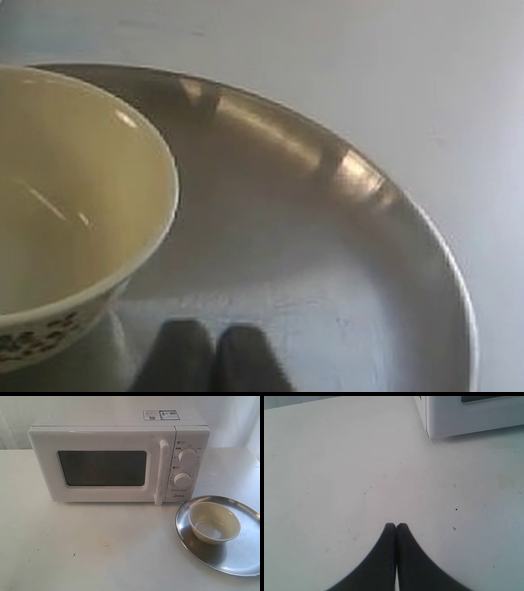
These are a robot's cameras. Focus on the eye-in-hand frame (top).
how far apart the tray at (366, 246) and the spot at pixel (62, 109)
133 millimeters
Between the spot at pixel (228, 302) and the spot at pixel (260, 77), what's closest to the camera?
the spot at pixel (228, 302)
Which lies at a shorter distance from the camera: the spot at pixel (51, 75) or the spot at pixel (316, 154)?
the spot at pixel (51, 75)
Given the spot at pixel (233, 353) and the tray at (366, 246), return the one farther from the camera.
the tray at (366, 246)
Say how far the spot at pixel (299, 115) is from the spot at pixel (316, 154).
24 millimeters
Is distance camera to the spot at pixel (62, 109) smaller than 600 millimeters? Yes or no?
yes
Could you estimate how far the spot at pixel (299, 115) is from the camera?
425 millimeters
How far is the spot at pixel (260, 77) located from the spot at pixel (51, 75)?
150 millimeters
